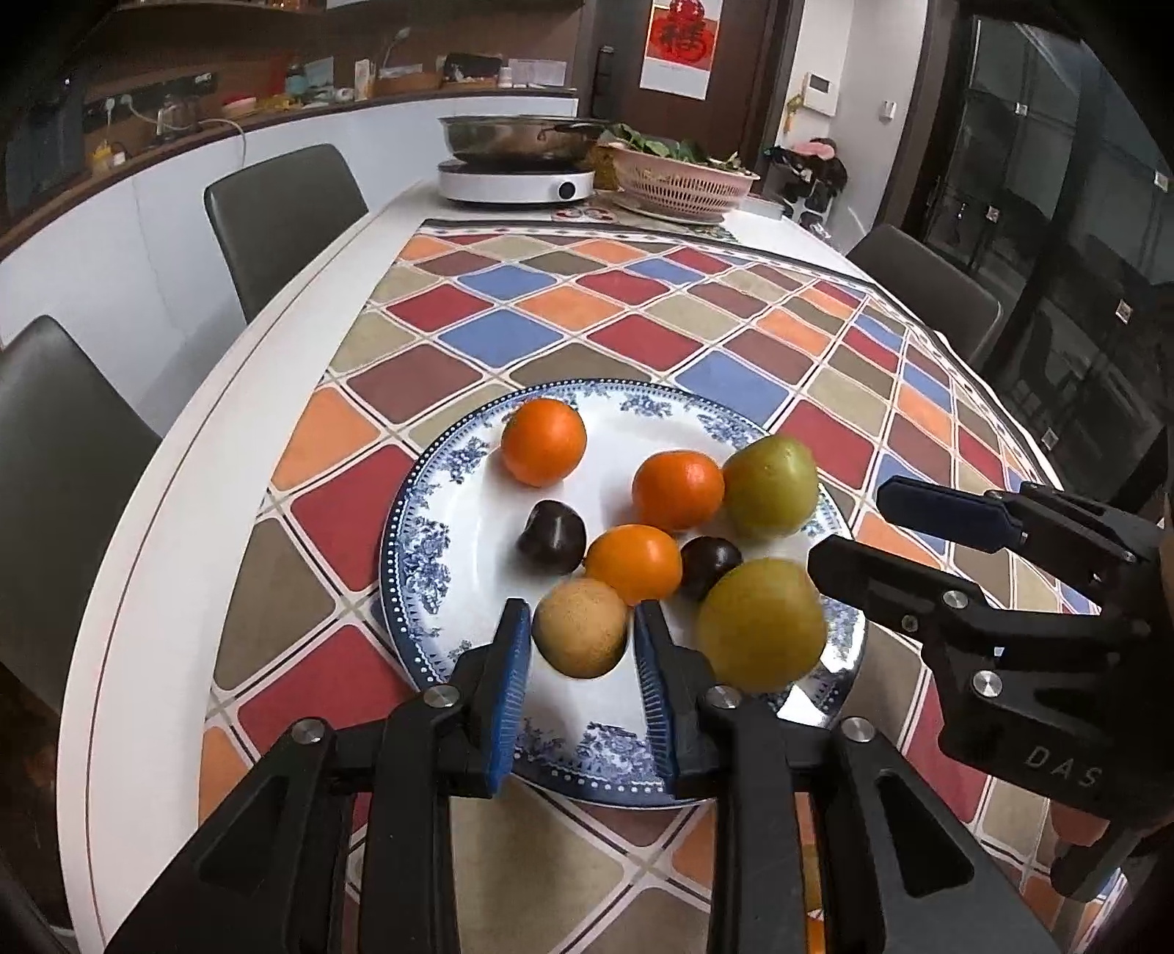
the tan fruit width: 26 millimeters
point-to-point distance the tan fruit at (582, 637)–the plate at (440, 529): 98 millimeters
the plate or the tan fruit farther away: the plate
